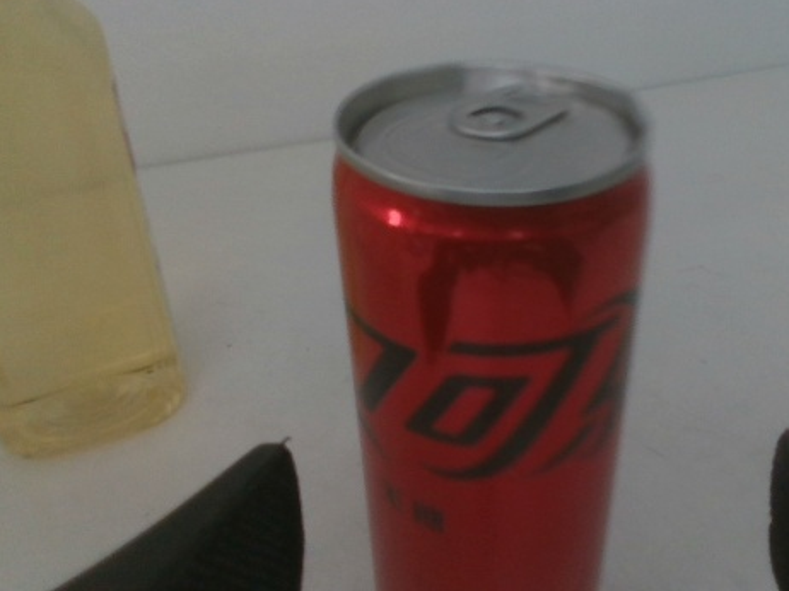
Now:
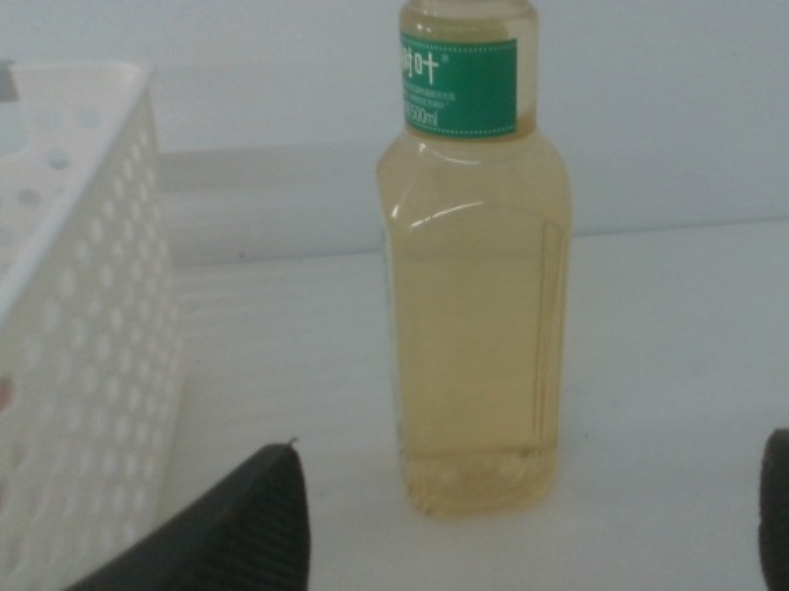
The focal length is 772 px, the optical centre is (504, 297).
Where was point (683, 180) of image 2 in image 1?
[330, 73]
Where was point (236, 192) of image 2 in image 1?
out of view
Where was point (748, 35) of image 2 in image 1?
out of view
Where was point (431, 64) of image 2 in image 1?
out of view
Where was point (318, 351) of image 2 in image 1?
out of view
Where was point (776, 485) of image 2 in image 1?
on the gripper
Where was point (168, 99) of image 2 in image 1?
out of view
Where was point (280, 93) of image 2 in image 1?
out of view
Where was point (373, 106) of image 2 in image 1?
out of view
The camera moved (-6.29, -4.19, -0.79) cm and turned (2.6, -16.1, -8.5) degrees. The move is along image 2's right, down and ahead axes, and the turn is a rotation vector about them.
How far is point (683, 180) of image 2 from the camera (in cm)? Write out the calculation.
Same point in image 1: (330, 73)
Lens distortion: small
Without the rotation = (330, 73) rotated by (-2.6, 16.1, 8.5) degrees = (581, 107)
Parallax in x = 581 − 683 = -102 px
Pixels from centre = 581 − 504 = 77 px
Depth = (focal length × move right − pixels from centre × move ahead) ÷ parallax = (772 × (-6.29) − 77 × (-0.79)) ÷ (-102) = (-4855.88 − (-60.83)) ÷ (-102) = -4795.05 ÷ (-102) = 47.0 cm
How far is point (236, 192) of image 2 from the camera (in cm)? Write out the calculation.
Same point in image 1: out of view, so can't triangulate
Depth by eye ≈ 43.2 cm
